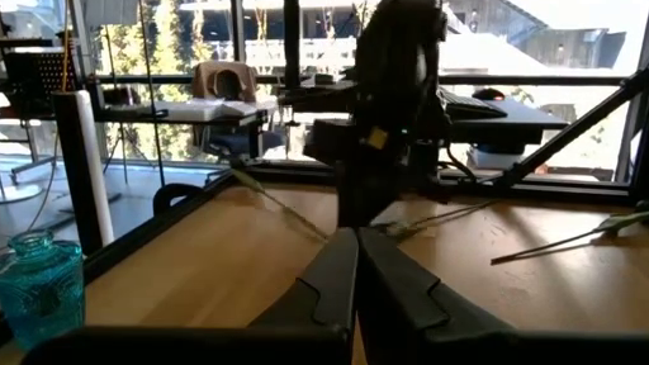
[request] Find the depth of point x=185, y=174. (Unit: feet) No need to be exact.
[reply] 11
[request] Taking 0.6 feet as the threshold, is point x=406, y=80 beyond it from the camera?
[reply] Yes
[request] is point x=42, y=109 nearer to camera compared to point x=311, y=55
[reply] Yes
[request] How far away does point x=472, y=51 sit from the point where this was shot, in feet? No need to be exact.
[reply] 10
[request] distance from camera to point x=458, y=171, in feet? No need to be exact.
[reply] 3
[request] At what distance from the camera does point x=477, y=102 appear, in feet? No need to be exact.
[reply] 4
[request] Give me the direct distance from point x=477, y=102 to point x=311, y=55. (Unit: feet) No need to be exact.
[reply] 7
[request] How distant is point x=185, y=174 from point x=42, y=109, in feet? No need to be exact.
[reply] 4
